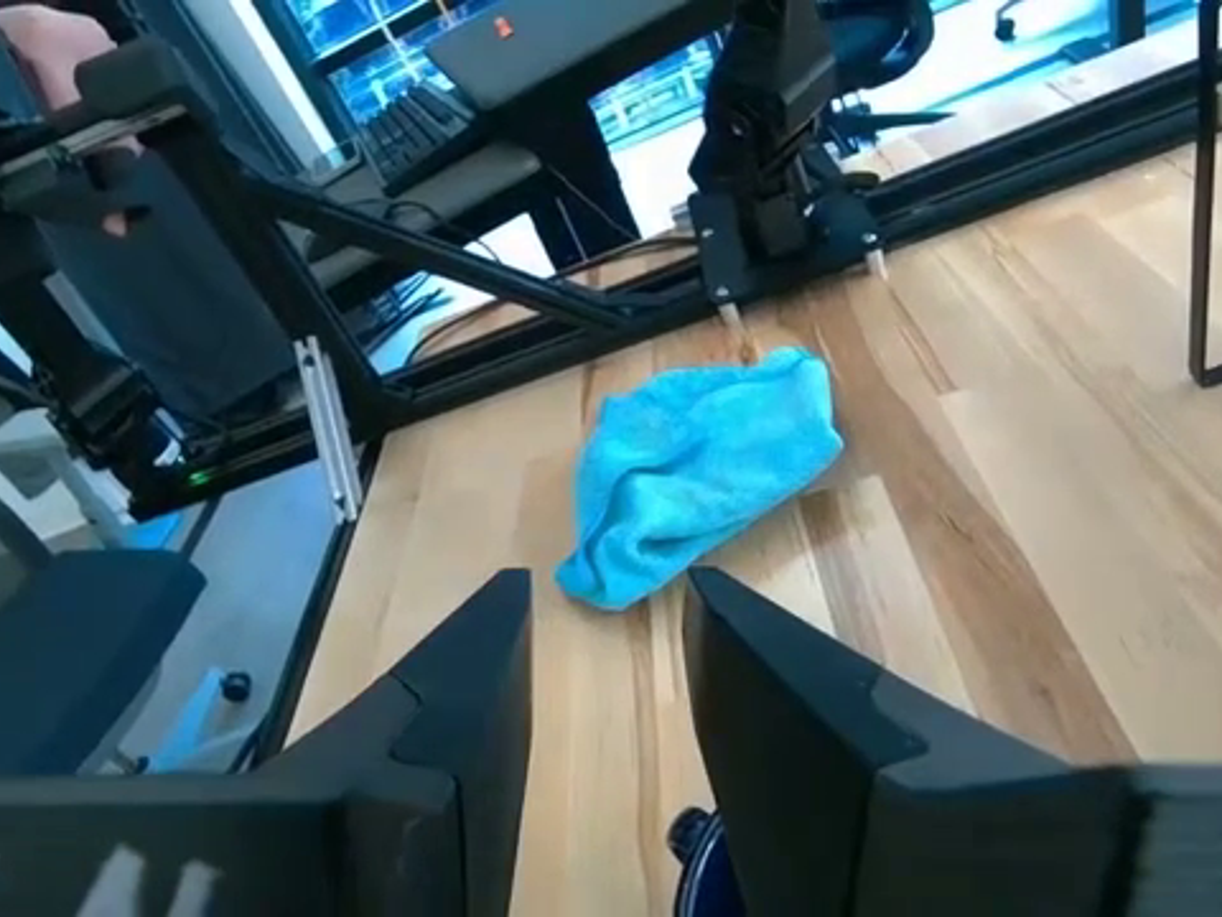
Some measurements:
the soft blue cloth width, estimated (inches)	6.8
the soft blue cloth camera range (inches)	18.6
